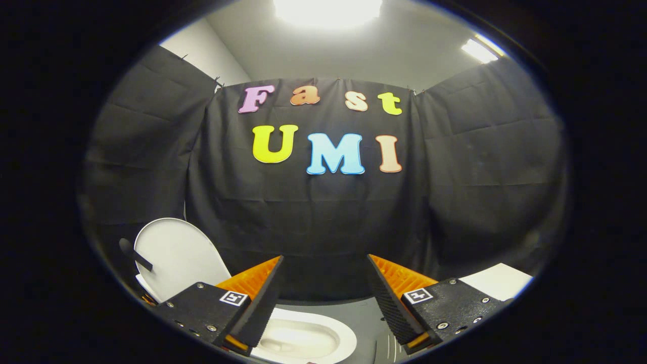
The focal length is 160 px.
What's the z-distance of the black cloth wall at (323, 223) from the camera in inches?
37.7 in
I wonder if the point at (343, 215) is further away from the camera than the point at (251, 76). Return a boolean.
False
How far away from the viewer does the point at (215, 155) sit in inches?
35.2 in
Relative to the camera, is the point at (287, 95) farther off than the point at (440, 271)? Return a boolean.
True
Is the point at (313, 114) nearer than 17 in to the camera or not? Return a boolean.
False
